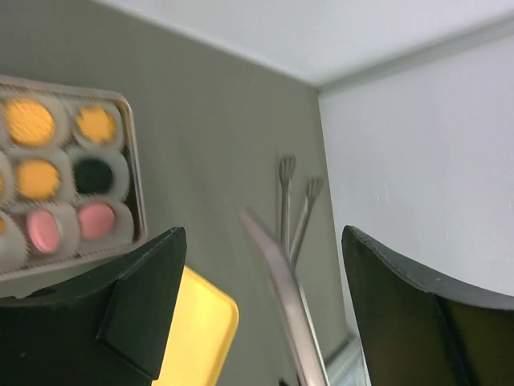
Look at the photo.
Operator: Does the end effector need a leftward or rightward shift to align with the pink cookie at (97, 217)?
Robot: left
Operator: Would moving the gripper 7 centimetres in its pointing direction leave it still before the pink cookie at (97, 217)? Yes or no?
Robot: yes
